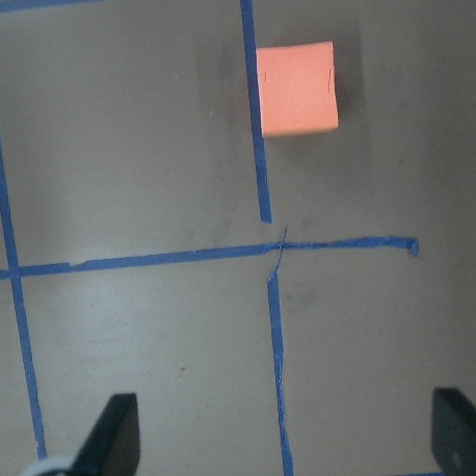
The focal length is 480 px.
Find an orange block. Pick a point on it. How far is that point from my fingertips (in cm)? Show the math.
Where the fingertips would meet: pixel (282, 401), depth ≈ 16.0 cm
Orange block: pixel (296, 75), depth ≈ 37.8 cm
Forward = object depth − fingertip depth = 37.8 − 16.0 = 21.8 cm
Right of the fingertips ≈ 2.8 cm
Down from the fingertips ≈ -17.8 cm
Total distance = √(forward² + right² + down²) = √(21.8² + 2.8² + (-17.8)²) = 28.3 cm
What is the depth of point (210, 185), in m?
0.447
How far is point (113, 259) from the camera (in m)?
0.460
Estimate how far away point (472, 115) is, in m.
0.427
